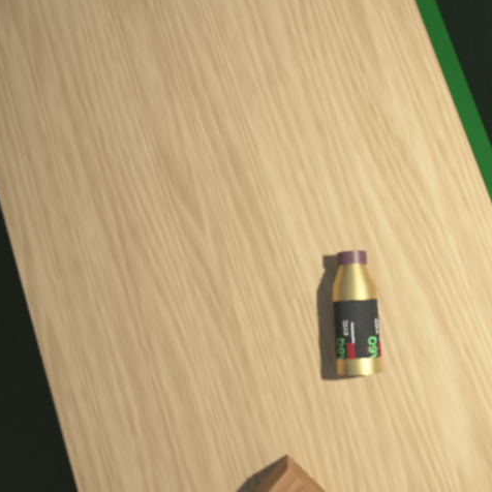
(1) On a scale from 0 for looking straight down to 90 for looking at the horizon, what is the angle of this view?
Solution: 8°
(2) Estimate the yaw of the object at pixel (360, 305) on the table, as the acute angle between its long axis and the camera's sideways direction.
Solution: 87°
